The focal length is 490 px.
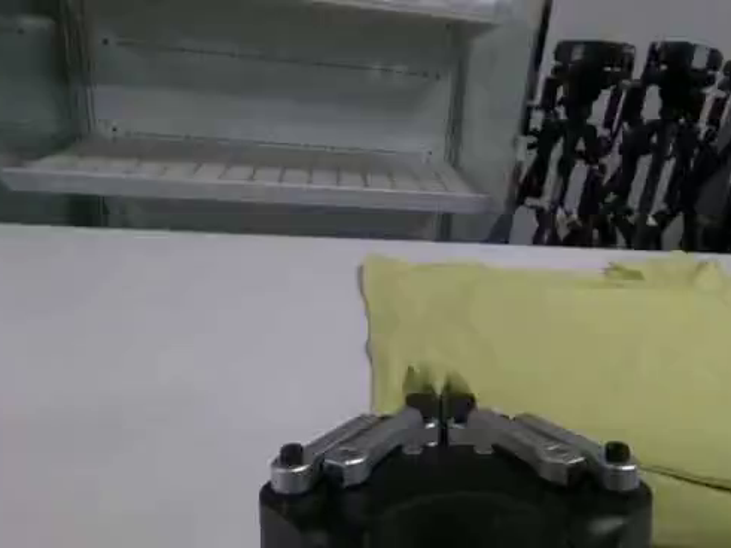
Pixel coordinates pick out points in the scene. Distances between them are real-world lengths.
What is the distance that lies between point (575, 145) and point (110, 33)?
1092 millimetres

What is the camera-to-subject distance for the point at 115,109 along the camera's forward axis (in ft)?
4.058

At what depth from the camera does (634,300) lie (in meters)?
0.456

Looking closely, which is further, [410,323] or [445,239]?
[445,239]

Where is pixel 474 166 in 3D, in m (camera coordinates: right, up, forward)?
(0.250, 0.246, 1.107)

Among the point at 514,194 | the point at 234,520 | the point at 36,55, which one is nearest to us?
the point at 234,520

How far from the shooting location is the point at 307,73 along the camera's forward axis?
1.238 metres

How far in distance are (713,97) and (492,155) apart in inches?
33.23

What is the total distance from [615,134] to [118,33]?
1131 millimetres

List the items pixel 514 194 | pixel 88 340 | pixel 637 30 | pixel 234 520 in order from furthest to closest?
pixel 637 30
pixel 514 194
pixel 88 340
pixel 234 520

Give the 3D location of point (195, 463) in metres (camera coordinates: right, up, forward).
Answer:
(-0.085, -0.095, 0.253)

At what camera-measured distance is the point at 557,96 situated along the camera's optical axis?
1168mm

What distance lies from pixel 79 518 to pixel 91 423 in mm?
63

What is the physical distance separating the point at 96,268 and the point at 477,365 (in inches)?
13.30

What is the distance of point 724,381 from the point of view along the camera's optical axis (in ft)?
1.106

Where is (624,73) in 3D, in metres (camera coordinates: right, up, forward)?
(0.526, 0.407, 0.953)

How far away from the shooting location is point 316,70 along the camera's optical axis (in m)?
1.236

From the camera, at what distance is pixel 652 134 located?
1192 millimetres

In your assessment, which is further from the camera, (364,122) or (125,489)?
(364,122)

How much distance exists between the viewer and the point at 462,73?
1.222m

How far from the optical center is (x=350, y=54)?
1.226 metres

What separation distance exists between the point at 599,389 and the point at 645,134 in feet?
3.331

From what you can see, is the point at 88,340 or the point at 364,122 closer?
the point at 88,340
